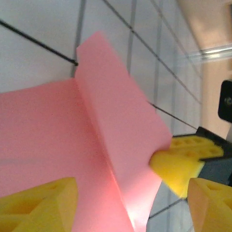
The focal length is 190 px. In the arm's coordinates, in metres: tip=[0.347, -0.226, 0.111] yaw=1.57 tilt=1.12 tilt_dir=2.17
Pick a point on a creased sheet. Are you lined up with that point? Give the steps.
Creased sheet: pixel (48, 135)
Where the gripper would land if it went straight down: (16, 166)
Gap right in the image: about 0.026 m
Gap up in the image: about 0.024 m
Image right, in the arm's axes = (cos(yaw), sin(yaw)) = (cos(1.57), sin(1.57)) = (0.001, 1.000)
Image up, in the arm's axes = (-sin(yaw), cos(yaw)) = (-1.000, 0.001)
Move = gap right * image right + gap up * image up = 0.026 * (0.001, 1.000) + 0.024 * (-1.000, 0.001) = (-0.024, 0.026) m
Goal = tip + move = (0.347, -0.226) + (-0.024, 0.026) = (0.323, -0.200) m
Length of the move = sqrt((-0.024)^2 + 0.026^2) = 0.035 m
Lined up (within 0.02 m)? 0.035 >= 0.02, so no
